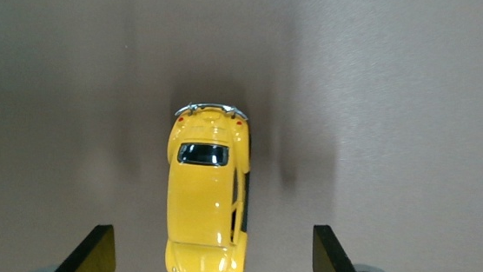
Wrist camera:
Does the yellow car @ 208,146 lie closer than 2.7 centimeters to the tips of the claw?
nope
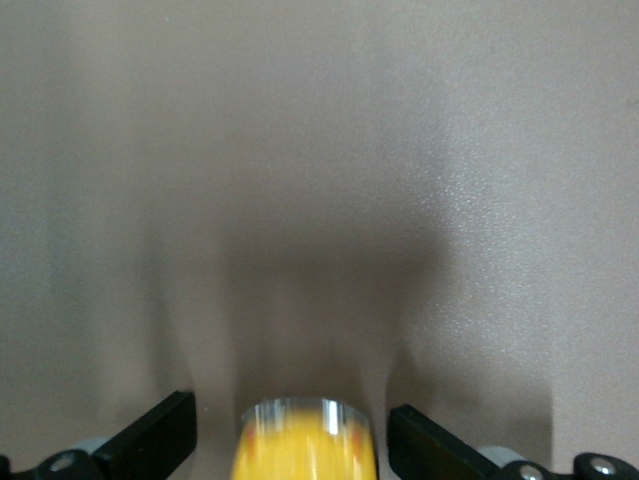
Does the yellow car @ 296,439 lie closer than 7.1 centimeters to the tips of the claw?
yep
